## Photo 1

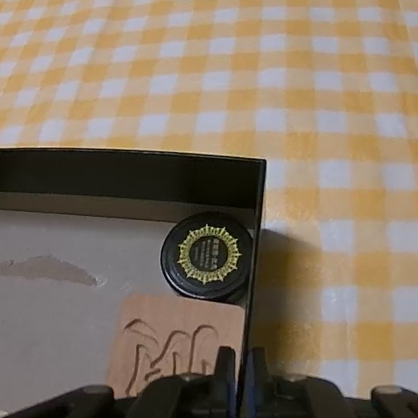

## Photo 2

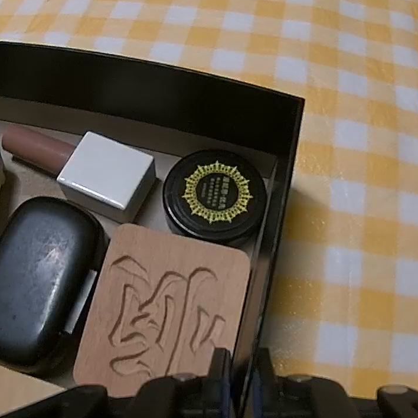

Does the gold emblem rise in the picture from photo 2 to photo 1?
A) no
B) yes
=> A
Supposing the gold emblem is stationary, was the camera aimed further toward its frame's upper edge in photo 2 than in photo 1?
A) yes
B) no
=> B
